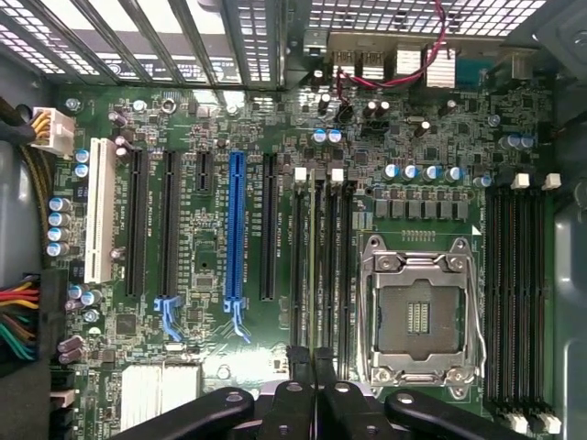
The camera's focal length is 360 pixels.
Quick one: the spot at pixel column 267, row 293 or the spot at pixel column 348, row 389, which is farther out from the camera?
spot at pixel column 267, row 293
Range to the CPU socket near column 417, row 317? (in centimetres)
22.6
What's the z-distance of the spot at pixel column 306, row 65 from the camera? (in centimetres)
22.4
